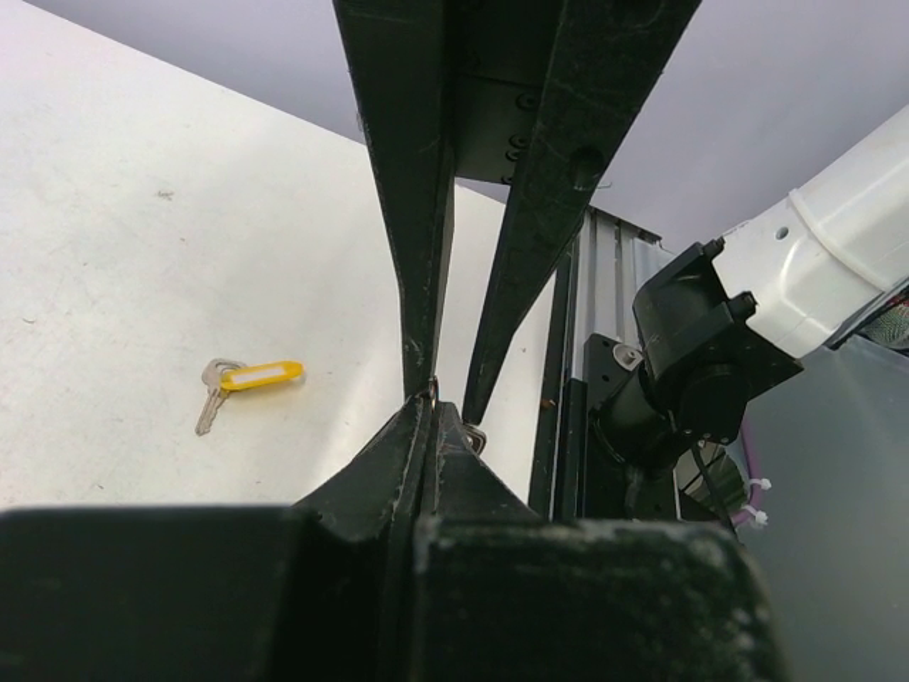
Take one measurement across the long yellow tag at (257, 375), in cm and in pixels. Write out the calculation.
True size: about 4.8 cm
Edge pixels: (220, 383), (303, 366)
Apparent size = sqrt((303 - 220)^2 + (383 - 366)^2) = 85 px
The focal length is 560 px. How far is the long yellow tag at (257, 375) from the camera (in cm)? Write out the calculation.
Depth = focal length * true size / apparent size = 560 * 4.8 / 85 = 31.6 cm
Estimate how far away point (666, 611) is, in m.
0.030
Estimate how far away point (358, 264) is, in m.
0.438
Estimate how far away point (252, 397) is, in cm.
33.2
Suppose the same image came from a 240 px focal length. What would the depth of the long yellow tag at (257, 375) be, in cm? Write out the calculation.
Depth = focal length * true size / apparent size = 240 * 4.8 / 85 = 13.6 cm
